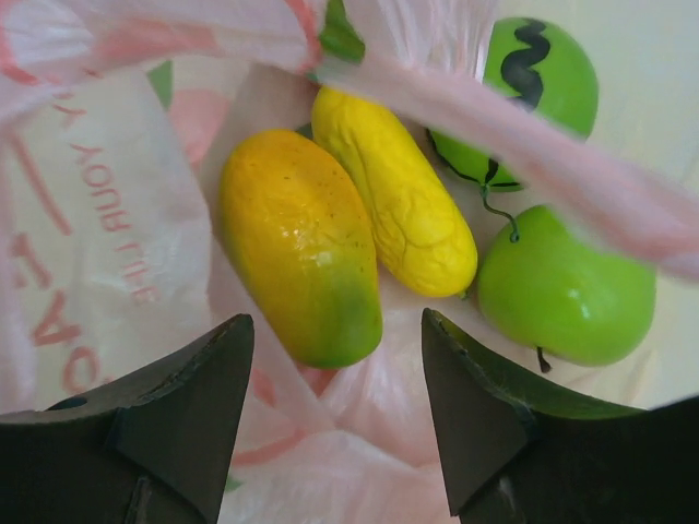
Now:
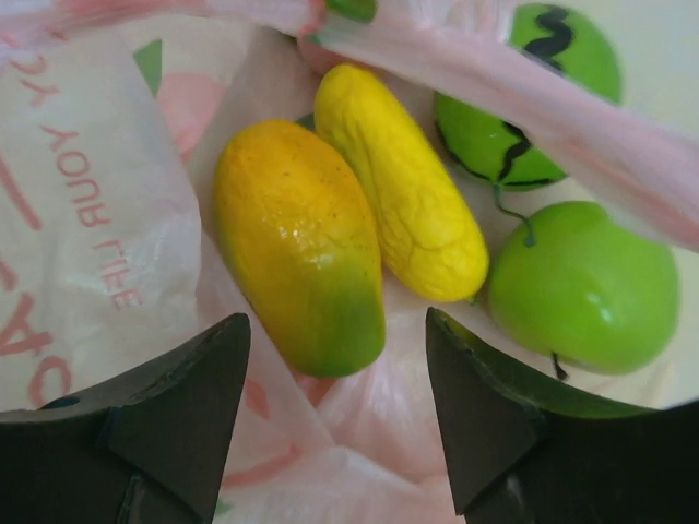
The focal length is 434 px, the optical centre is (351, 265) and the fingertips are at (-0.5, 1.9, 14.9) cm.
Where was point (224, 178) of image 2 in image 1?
[229, 183]
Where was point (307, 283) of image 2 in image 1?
[308, 279]
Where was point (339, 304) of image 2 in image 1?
[337, 298]
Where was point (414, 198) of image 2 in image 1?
[406, 199]
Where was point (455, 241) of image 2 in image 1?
[446, 239]
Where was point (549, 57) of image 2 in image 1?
[528, 67]
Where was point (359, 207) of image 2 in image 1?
[355, 208]
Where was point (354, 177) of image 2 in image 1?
[350, 180]
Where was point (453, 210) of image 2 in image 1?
[443, 209]
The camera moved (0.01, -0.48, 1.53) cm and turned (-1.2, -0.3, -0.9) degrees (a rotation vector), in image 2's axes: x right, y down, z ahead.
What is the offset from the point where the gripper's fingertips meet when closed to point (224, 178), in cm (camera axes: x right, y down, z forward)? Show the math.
Match in image 1: (229, 183)
Lens distortion: small
Corrected for the turn = (229, 183) rotated by (1.2, 0.3, 0.9) degrees = (232, 172)
Shift in x = 232 - 224 = 8 px, too small to triangulate
Estimated depth ≈ 18.6 cm
Right of the camera = (x - centre x) × depth / focal length = (224 - 351) × 18.6 / 434 = -5.4 cm
Down from the camera = (y - centre y) × depth / focal length = (178 - 265) × 18.6 / 434 = -3.7 cm
Offset = (right, down, depth) - fingertips = (-5.4, -3.7, 18.6) - (-0.5, 1.9, 14.9) = (-4.9, -5.6, 3.7) cm
Is that point where the fingertips would close? no
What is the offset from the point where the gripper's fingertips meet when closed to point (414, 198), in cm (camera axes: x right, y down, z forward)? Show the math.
Match in image 1: (406, 199)
Lens distortion: small
Corrected for the turn = (406, 199) rotated by (1.2, 0.3, 0.9) degrees = (410, 191)
Shift in y = 191 - 198 = -7 px, too small to triangulate
Estimated depth ≈ 18.9 cm
Right of the camera = (x - centre x) × depth / focal length = (414 - 351) × 18.9 / 434 = 2.7 cm
Down from the camera = (y - centre y) × depth / focal length = (198 - 265) × 18.9 / 434 = -2.9 cm
Offset = (right, down, depth) - fingertips = (2.7, -2.9, 18.9) - (-0.5, 1.9, 14.9) = (3.2, -4.8, 4.0) cm
Is that point where the fingertips would close? no
